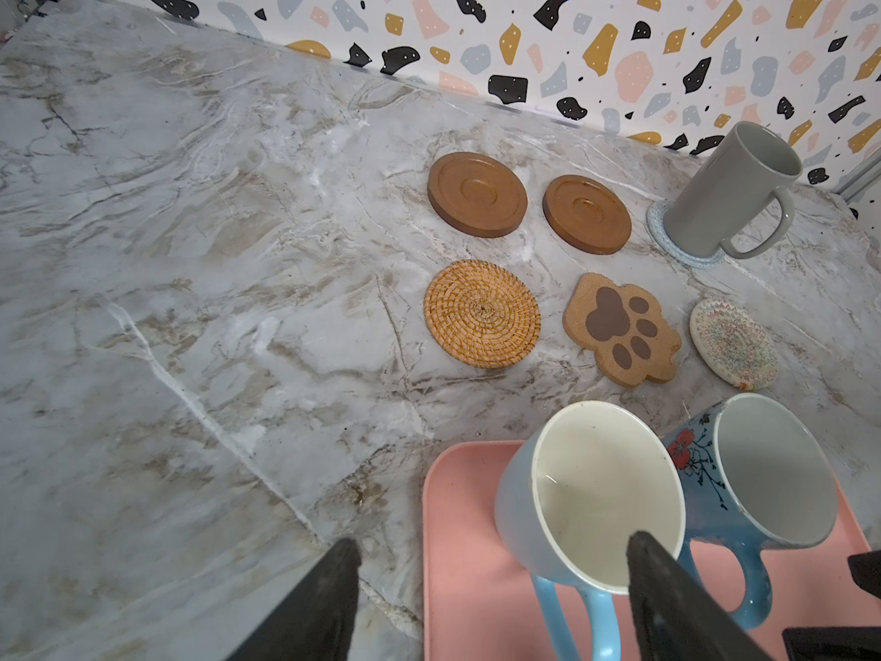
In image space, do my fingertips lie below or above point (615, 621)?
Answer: above
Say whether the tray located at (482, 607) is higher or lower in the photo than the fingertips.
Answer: lower
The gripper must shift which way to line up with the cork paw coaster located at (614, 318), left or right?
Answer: right
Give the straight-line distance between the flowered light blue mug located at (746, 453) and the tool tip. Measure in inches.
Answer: 9.1 in
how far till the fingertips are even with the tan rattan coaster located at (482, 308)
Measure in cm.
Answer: 24.7 cm
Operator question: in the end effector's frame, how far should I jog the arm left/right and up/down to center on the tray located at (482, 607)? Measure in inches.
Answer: 0.2 in left, 6.0 in down
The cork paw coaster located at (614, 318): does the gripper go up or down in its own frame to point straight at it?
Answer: down
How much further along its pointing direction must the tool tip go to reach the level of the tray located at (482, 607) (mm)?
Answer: 75 mm
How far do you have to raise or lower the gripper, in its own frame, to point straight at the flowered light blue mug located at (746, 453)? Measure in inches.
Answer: 3.4 in down
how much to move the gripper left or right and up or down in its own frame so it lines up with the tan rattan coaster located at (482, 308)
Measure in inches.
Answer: 0.4 in left, 1.4 in down
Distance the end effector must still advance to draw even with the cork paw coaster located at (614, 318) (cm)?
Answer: 27.6 cm
